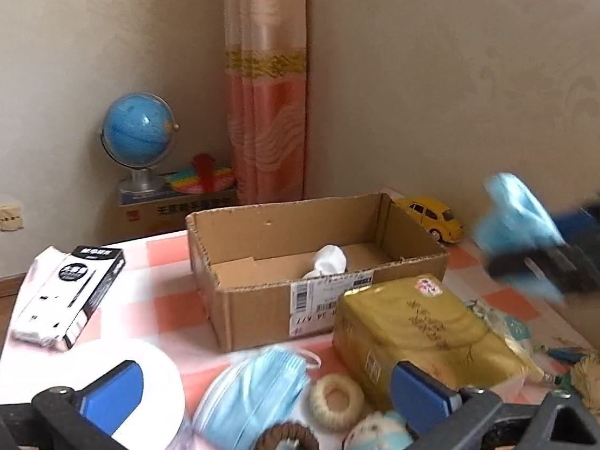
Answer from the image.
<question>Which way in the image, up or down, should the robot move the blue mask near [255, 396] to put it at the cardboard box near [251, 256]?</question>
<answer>Up.</answer>
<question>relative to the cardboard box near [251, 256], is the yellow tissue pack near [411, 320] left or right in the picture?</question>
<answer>Right.</answer>
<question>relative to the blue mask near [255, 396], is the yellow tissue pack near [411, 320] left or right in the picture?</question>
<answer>Right.</answer>
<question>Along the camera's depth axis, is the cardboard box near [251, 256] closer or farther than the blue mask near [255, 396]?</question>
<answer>Farther.</answer>
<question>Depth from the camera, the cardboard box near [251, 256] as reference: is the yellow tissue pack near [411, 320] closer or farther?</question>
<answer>Closer.</answer>
